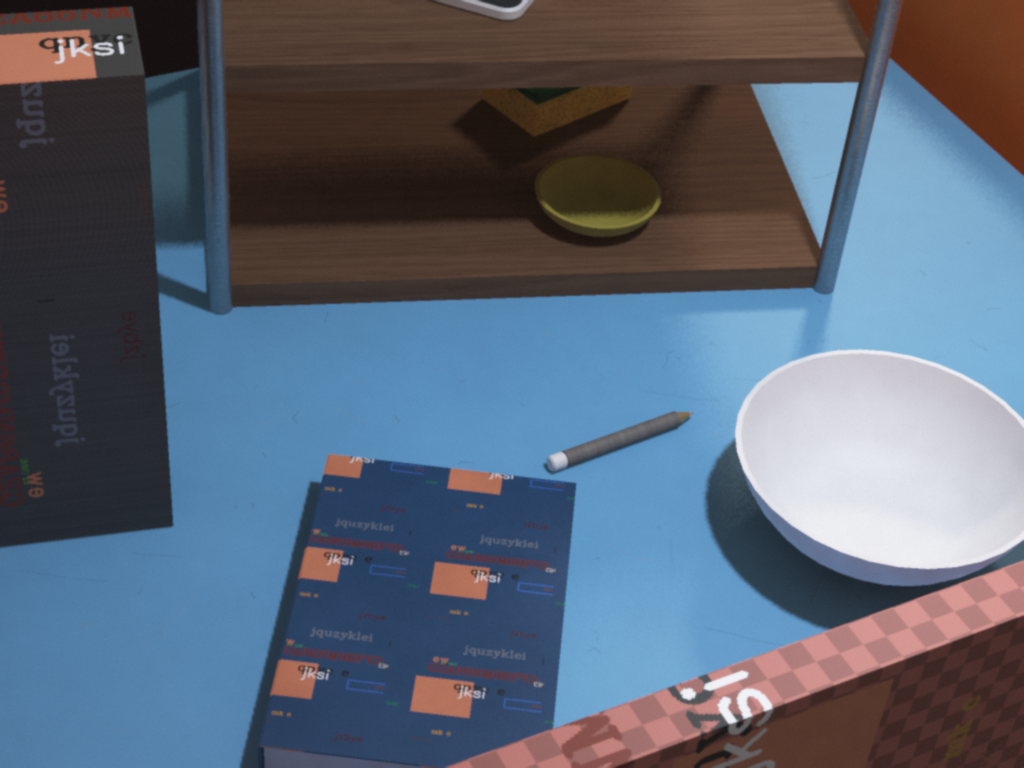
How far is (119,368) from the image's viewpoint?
3.062ft

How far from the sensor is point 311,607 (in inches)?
37.35

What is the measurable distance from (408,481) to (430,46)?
0.814ft

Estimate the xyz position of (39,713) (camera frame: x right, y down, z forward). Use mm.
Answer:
(-228, 159, 916)

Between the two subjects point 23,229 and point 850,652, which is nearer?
point 850,652

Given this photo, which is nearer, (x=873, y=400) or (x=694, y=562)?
(x=694, y=562)

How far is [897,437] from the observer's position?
1.087m

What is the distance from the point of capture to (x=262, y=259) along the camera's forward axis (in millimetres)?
1163

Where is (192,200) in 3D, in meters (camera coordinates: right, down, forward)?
(-0.207, -0.119, 1.232)

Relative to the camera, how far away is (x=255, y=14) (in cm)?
108.3

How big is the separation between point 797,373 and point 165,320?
37.7 cm

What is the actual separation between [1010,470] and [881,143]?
0.367 meters

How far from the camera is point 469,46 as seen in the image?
1.074m

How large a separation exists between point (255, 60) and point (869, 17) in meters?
0.640

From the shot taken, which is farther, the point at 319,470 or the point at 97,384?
the point at 319,470

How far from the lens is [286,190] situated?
3.996 ft

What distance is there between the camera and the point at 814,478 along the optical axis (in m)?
1.072
